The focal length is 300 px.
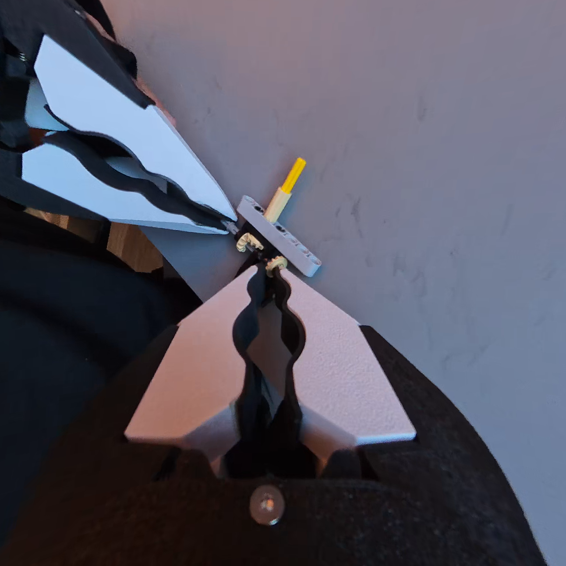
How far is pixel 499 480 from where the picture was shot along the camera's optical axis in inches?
2.20

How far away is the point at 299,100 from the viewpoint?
0.14 m

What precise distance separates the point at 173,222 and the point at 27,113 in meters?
0.08

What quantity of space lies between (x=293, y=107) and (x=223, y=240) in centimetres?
8.1

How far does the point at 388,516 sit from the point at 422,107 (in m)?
0.12

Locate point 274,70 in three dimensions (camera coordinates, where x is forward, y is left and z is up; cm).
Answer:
(14.5, 0.5, 9.8)

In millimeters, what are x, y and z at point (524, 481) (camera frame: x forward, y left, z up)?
(113, -92, -77)

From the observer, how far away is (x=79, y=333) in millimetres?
258

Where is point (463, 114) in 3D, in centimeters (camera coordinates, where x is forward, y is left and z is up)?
(10.7, -6.1, 5.7)

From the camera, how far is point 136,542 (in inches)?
1.65

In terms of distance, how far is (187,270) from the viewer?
0.691 ft

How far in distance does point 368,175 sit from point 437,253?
4.2 centimetres

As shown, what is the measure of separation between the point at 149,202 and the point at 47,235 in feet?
0.76

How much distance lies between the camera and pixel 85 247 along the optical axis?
329mm

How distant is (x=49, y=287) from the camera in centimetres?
25.6

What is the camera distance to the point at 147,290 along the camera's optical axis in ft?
1.00

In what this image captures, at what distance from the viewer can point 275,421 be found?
7.10 inches

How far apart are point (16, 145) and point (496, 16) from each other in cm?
19.3
